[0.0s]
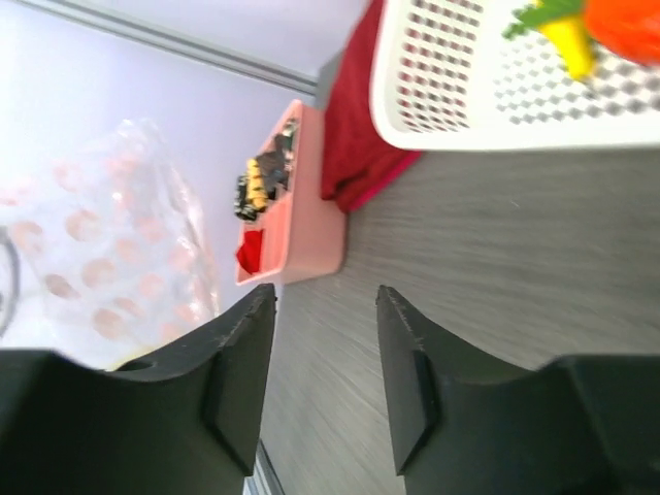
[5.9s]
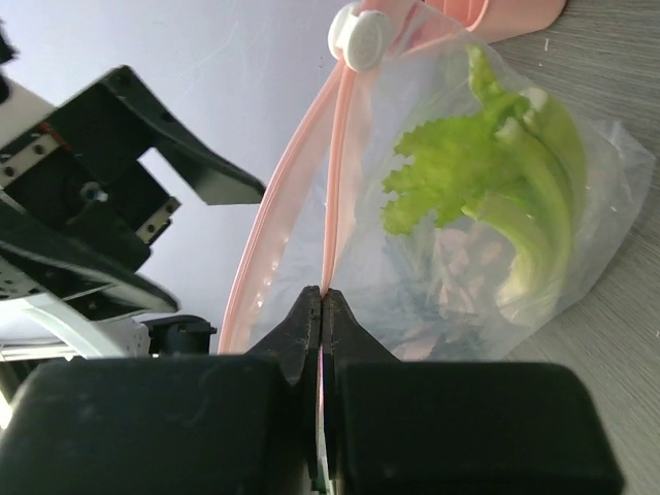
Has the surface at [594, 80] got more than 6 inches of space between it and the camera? yep
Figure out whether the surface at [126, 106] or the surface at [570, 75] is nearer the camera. Closer: the surface at [126, 106]
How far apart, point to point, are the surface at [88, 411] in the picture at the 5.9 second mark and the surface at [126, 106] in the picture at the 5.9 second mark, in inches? Approximately 10.5 inches.
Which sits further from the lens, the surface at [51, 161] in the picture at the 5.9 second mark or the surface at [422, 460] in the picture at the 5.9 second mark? The surface at [51, 161] in the picture at the 5.9 second mark.
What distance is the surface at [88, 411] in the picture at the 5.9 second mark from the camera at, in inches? Estimated at 1.2 inches.
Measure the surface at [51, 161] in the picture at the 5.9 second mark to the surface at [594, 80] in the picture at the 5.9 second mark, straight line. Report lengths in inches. About 15.7 inches, straight-line.
